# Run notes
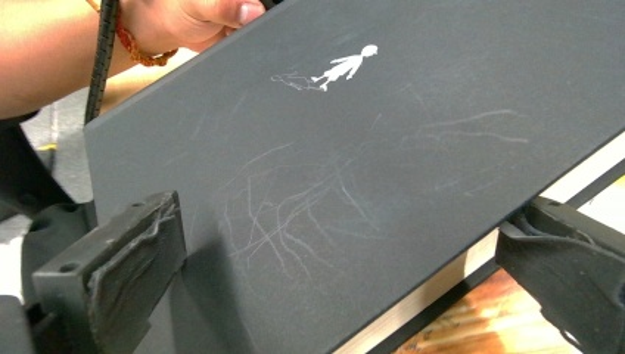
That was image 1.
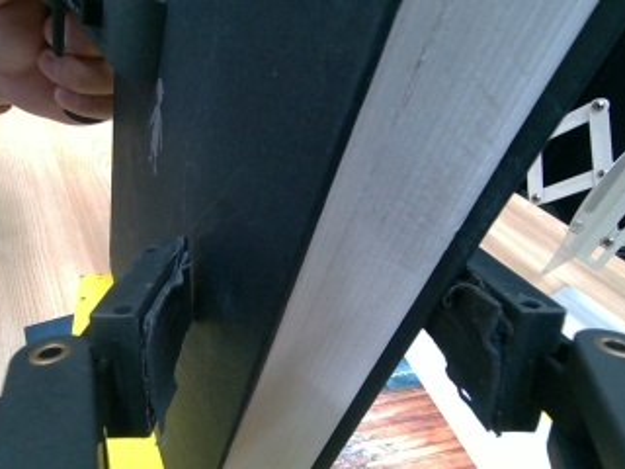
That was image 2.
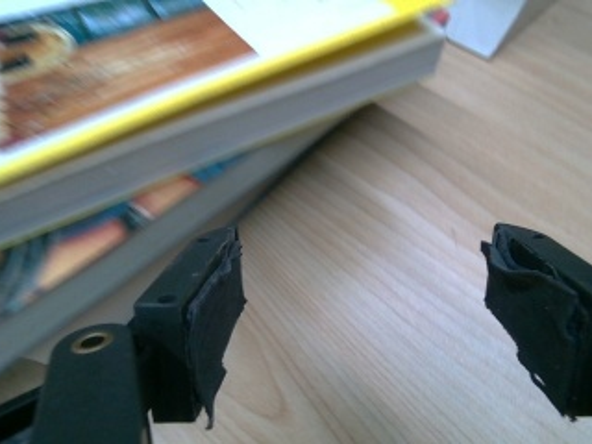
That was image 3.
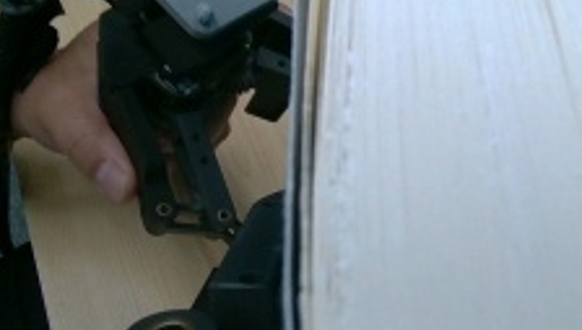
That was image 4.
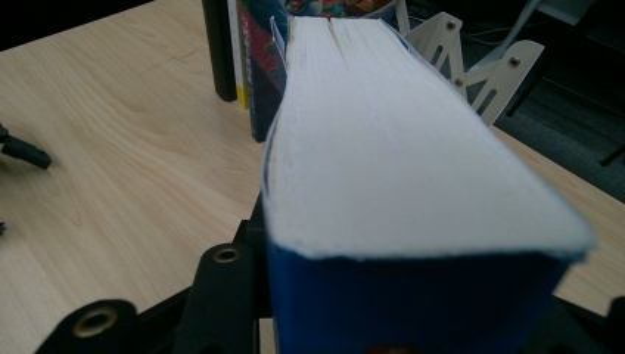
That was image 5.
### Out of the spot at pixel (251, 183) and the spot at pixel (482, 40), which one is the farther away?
The spot at pixel (482, 40).

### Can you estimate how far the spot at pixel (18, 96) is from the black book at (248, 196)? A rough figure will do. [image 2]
21 centimetres.

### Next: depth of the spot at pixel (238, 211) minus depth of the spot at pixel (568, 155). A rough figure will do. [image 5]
-100 centimetres.

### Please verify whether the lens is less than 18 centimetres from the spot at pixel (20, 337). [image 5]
No.

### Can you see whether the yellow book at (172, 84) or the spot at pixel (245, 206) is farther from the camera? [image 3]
The spot at pixel (245, 206).

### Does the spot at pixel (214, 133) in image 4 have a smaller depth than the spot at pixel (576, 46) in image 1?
No.

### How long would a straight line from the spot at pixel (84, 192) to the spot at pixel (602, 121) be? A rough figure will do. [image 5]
200 centimetres.

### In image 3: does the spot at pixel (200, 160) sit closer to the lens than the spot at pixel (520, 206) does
Yes.

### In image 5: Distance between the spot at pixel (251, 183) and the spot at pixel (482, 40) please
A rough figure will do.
194 centimetres.

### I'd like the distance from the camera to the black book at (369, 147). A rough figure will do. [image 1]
10 centimetres.

